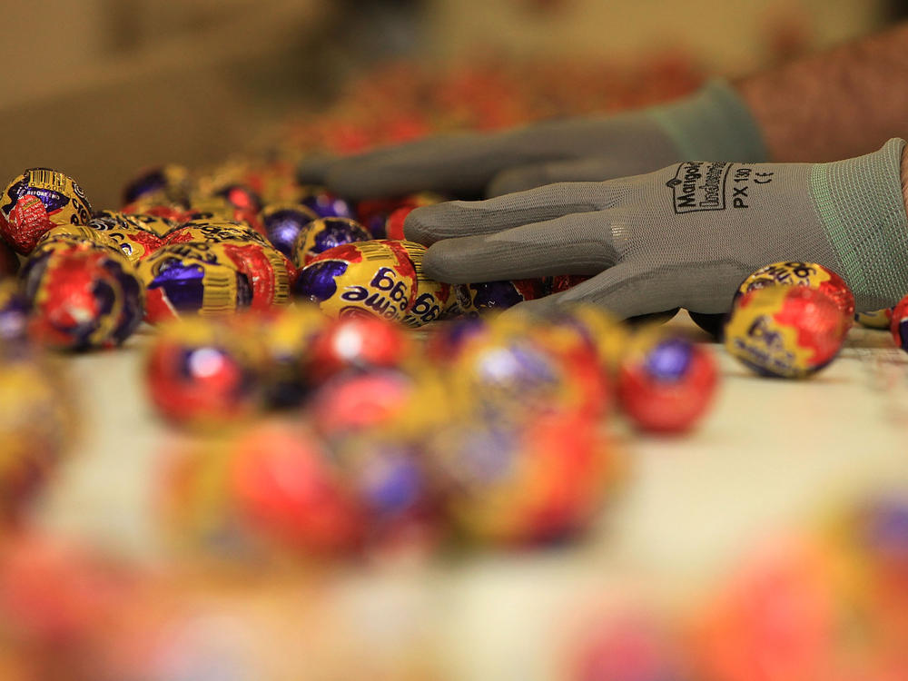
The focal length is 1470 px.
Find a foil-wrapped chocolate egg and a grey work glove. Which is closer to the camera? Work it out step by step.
Foil-wrapped chocolate egg: at (524, 477), depth ~ 40.7 cm
Grey work glove: at (552, 150), depth ~ 75.1 cm
Depths: 40.7 < 75.1
Answer: foil-wrapped chocolate egg
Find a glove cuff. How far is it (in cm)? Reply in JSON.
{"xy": [712, 126], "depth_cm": 82.2}
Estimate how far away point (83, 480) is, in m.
0.432
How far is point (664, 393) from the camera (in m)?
0.464
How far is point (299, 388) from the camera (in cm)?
47.3
